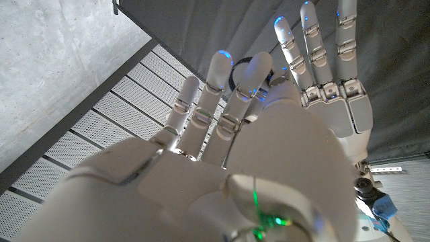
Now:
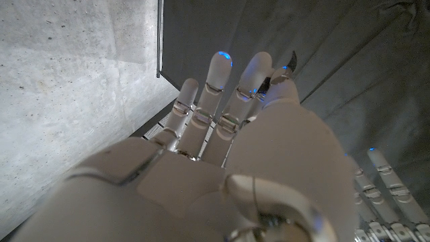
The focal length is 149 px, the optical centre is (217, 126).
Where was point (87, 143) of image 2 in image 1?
[39, 98]
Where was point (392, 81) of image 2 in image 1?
[362, 17]
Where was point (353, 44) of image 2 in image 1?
out of view
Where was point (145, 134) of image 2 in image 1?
[113, 88]
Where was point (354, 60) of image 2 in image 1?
out of view
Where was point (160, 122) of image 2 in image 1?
[128, 74]
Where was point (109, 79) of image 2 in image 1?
[46, 11]
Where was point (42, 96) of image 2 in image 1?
out of view
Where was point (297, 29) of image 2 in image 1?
out of view
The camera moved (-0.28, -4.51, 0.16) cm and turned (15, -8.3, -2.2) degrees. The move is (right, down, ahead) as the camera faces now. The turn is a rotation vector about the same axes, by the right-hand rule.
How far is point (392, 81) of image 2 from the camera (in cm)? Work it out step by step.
Same point in image 1: (362, 17)
Lens distortion: small, but non-square pixels can throw off triangulation
Depth ≈ 46.2 cm
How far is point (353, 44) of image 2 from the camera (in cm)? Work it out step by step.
Same point in image 1: out of view, so can't triangulate
Depth ≈ 46.0 cm
